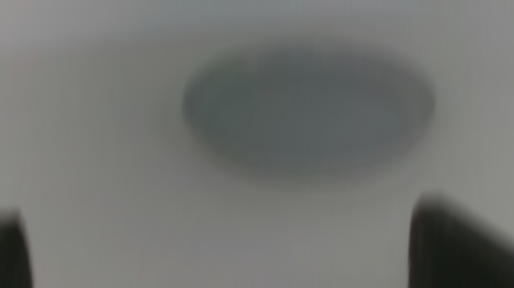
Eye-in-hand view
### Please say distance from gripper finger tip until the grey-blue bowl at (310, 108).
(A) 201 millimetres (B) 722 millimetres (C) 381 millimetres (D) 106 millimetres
C

